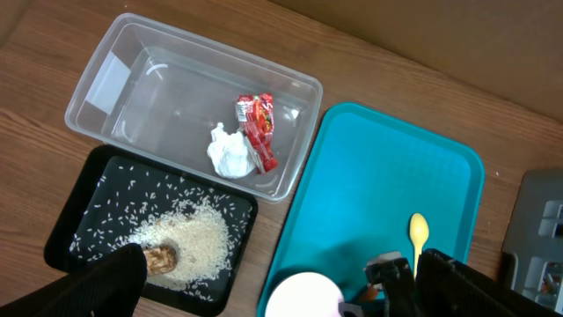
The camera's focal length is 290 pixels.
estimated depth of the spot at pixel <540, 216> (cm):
46
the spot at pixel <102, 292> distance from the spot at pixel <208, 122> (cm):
43
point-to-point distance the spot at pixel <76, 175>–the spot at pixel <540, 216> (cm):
76
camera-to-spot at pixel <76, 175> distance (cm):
46
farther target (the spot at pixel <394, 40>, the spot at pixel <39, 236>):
spot at pixel <394, 40>
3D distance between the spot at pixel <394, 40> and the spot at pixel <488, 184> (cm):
31
